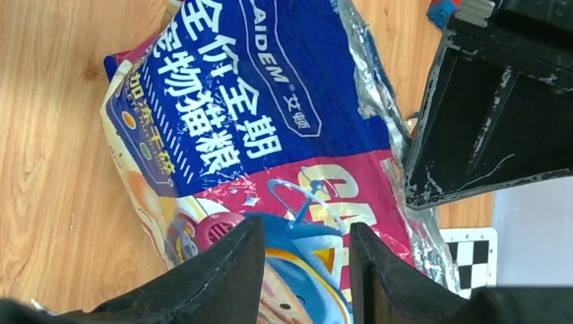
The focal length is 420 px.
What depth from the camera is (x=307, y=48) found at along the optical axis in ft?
0.60

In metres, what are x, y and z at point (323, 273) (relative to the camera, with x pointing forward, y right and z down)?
(0.226, 0.020, 0.060)

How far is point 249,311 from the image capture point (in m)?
0.12

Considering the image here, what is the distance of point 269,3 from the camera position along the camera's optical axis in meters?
0.19

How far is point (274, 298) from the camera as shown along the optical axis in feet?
0.81

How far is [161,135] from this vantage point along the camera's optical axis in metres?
0.24

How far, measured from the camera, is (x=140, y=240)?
0.41 metres

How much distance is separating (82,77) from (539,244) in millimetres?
633

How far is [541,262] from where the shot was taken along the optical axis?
0.60 meters

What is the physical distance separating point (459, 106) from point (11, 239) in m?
0.37

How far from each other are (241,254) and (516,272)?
2.143 ft

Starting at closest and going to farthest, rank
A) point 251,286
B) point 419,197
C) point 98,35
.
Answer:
point 251,286
point 419,197
point 98,35

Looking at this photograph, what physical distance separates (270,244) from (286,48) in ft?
0.35

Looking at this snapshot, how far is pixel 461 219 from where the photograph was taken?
0.62m

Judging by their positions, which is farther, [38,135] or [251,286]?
[38,135]

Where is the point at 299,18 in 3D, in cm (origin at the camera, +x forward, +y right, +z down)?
(18.1, 0.6, -6.1)

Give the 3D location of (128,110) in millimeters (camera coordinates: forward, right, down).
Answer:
(254, -91, -29)

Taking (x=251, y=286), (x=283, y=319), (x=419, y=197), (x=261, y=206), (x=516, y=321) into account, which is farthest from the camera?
(x=283, y=319)

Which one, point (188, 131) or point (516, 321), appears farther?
point (188, 131)

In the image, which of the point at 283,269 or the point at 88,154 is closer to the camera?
the point at 283,269

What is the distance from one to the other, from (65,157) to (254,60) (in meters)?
0.25

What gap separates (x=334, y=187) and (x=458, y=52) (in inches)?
3.63

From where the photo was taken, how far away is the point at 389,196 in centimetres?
18.8
